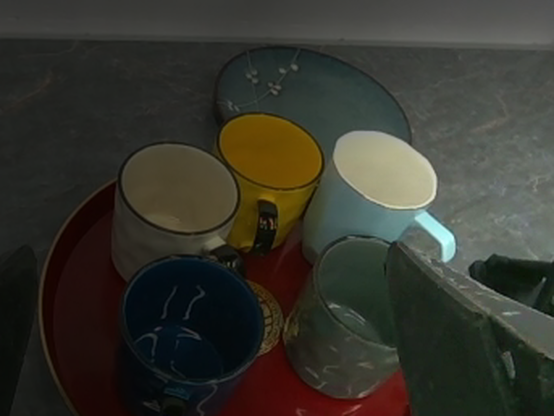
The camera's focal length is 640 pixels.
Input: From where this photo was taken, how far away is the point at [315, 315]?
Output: I'd say 425 mm.
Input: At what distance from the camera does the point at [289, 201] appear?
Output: The camera is 485 mm from the point at [289, 201].
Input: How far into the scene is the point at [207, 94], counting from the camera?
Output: The point at [207, 94] sits about 667 mm away.
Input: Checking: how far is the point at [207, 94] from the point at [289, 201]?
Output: About 231 mm.
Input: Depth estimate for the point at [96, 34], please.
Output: 694 mm or so.
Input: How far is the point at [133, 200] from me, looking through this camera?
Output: I'd estimate 457 mm.
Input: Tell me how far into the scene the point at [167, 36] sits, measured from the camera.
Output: About 732 mm from the camera.
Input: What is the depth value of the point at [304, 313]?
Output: Somewhere near 440 mm.
